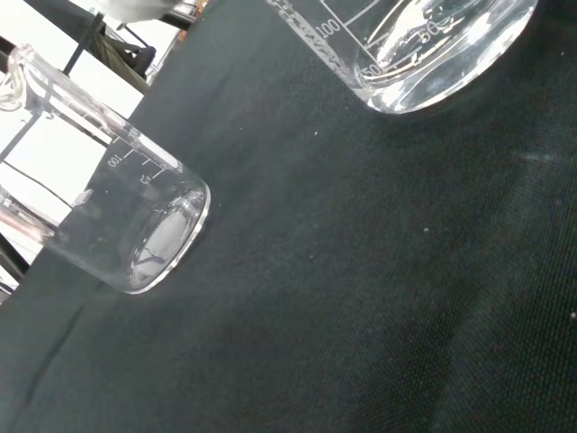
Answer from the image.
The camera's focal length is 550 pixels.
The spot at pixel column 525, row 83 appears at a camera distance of 13.8 cm.
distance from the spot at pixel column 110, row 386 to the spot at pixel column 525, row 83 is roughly 17.8 cm
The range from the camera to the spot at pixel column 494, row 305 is 10.6 cm.
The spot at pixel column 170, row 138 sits 38.7 cm from the camera.
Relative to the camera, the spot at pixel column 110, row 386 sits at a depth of 21.3 cm.
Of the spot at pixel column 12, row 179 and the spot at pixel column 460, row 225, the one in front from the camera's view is the spot at pixel column 460, row 225.
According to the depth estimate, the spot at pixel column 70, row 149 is 21.7 cm from the camera.
